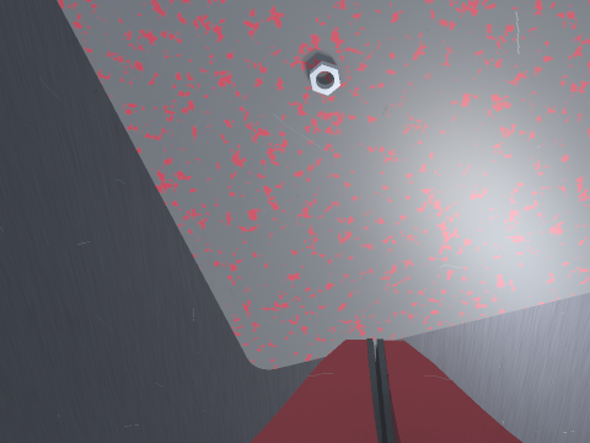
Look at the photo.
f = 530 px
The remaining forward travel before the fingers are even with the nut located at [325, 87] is 20.4 centimeters.
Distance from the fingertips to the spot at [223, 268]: 26.4 centimeters.
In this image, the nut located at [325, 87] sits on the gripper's left.
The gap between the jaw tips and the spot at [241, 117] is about 22.1 centimeters.
